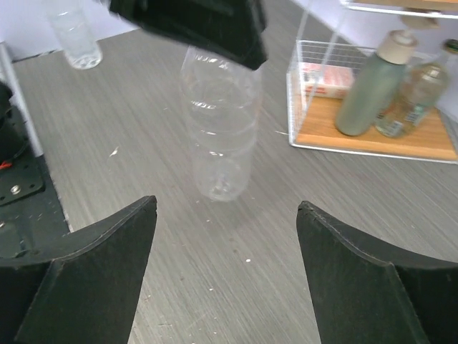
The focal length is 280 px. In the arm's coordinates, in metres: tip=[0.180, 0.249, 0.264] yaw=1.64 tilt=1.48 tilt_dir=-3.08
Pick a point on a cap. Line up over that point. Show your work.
Cap: pixel (396, 49)
Where the gripper would land: (217, 298)
Gap right in the picture ≈ 0.233 m
Gap up in the picture ≈ 0.281 m
Picture right, in the arm's axes = (cos(yaw), sin(yaw)) = (cos(1.64), sin(1.64)) = (-0.069, 0.998)
Picture up, in the arm's axes = (-sin(yaw), cos(yaw)) = (-0.998, -0.069)
Move = gap right × picture right + gap up × picture up = 0.233 × (-0.069, 0.998) + 0.281 × (-0.998, -0.069) = (-0.297, 0.213) m
Target = tip + move = (0.180, 0.249) + (-0.297, 0.213) = (-0.117, 0.462) m
Distance to move = √((-0.297)² + 0.213²) = 0.365 m
Lined up already (within 0.02 m)? 0.365 ≥ 0.02, so no
